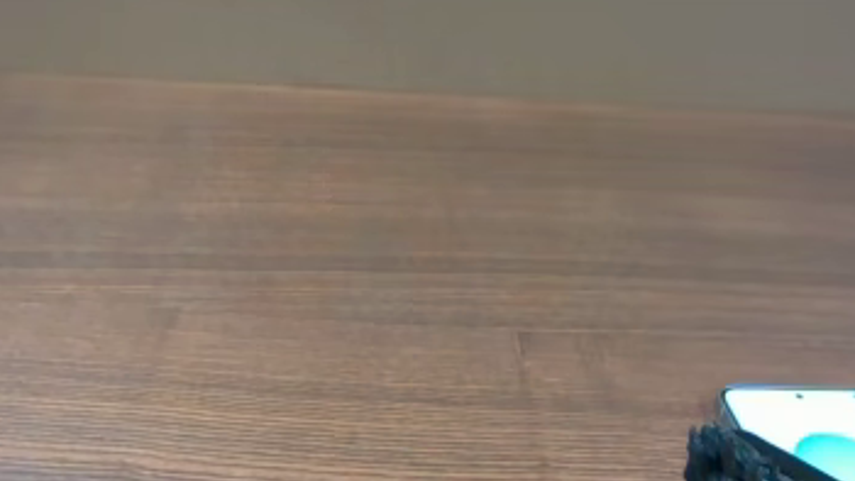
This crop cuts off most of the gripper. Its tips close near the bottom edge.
Does the end effector need a leftward or rightward shift to align with the phone?
right
What's the approach distance from the fingertips to the phone?
approx. 0.178 meters
